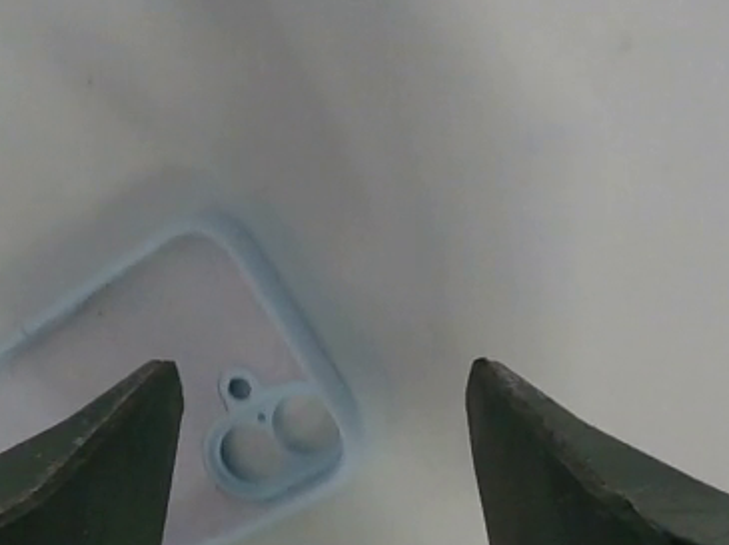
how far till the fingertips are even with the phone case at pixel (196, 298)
50 mm.
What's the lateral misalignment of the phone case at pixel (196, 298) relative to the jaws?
33 mm to the left.
